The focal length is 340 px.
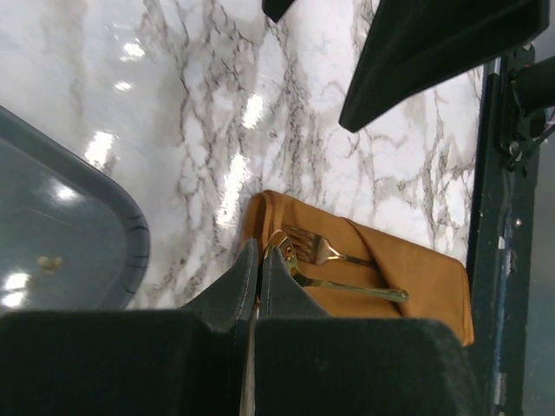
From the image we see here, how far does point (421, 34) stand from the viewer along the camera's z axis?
11.8cm

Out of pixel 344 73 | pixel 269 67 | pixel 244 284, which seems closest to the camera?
pixel 244 284

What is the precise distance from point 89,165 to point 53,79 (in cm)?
6.0

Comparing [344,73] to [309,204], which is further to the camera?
[344,73]

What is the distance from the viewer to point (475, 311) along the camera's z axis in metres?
0.39

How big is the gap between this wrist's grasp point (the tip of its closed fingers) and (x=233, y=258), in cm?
9.8

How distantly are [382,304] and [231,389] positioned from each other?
25.4 cm

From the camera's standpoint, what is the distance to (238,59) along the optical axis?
0.26 m

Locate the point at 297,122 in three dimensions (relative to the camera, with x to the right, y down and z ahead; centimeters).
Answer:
(1.4, -7.4, 28.1)

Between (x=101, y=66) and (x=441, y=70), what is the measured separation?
19.2 centimetres

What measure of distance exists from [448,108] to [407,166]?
112 mm

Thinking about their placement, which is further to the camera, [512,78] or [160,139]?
[512,78]

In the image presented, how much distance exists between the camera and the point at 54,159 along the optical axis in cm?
18.2

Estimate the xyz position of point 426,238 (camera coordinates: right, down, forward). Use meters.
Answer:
(0.153, 0.028, 0.354)

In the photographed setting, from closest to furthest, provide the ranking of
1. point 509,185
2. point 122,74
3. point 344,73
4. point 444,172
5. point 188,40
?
point 122,74 < point 188,40 < point 344,73 < point 444,172 < point 509,185

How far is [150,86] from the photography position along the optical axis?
0.22 m

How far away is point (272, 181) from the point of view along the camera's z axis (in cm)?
26.4

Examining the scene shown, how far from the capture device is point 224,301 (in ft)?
0.28

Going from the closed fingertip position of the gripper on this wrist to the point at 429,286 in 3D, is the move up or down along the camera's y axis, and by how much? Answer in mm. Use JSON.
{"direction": "down", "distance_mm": 52}

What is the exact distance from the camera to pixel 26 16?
190mm

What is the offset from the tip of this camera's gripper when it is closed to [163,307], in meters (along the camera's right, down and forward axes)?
(-0.067, 0.042, 0.066)

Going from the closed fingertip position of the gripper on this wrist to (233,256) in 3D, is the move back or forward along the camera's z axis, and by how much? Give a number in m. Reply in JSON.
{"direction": "forward", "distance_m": 0.093}

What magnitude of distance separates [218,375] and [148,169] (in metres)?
0.19

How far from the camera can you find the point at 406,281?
0.993ft

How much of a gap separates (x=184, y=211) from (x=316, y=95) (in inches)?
6.07

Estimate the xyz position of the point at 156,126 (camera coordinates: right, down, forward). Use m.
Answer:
(-0.081, -0.056, 0.222)

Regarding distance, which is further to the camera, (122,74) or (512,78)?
(512,78)
